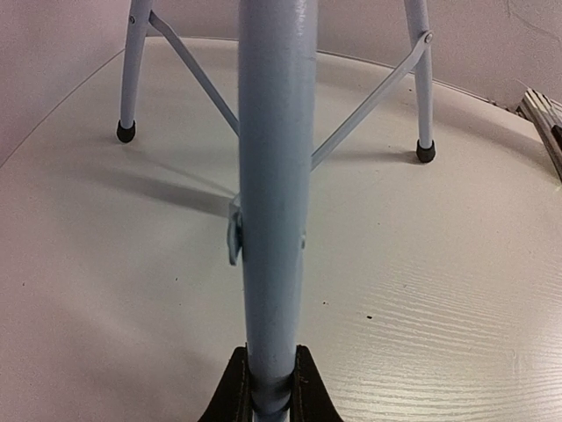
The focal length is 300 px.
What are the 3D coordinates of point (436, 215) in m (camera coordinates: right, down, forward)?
(0.144, 0.009, 0.236)

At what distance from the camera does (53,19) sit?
287mm

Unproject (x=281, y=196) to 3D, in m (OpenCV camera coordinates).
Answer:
(0.002, -0.002, 0.051)

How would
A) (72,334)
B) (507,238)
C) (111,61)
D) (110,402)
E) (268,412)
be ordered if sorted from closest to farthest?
1. (268,412)
2. (110,402)
3. (72,334)
4. (507,238)
5. (111,61)

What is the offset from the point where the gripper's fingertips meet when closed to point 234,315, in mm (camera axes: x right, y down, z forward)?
(-25, 18, 91)

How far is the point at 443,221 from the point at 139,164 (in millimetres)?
281

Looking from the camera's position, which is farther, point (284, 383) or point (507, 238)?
point (507, 238)

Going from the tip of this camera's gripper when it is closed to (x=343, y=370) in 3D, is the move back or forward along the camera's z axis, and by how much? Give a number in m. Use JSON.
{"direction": "forward", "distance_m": 0.070}

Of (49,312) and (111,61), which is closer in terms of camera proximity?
(49,312)

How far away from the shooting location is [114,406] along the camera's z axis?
0.460 ft

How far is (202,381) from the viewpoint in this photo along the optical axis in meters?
0.16

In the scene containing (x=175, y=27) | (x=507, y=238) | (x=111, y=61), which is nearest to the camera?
(x=507, y=238)

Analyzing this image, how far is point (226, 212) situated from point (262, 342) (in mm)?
172

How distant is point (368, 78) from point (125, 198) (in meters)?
0.33

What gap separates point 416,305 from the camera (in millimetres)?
188

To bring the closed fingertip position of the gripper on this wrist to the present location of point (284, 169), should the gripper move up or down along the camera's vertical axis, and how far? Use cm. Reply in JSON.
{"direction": "up", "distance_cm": 5.9}

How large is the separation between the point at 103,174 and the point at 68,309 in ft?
0.44

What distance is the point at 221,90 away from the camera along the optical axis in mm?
338

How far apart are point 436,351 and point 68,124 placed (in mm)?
440

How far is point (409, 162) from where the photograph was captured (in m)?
0.27

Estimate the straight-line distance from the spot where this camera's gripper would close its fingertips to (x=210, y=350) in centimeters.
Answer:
9.3

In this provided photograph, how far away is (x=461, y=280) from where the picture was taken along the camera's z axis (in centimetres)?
19.8

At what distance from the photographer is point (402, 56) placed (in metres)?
0.41

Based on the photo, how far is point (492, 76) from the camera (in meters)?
0.38

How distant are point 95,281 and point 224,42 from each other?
40.2 cm

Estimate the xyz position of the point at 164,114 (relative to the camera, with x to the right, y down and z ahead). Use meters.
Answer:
(-0.120, -0.101, 0.309)

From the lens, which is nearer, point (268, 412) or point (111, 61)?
point (268, 412)
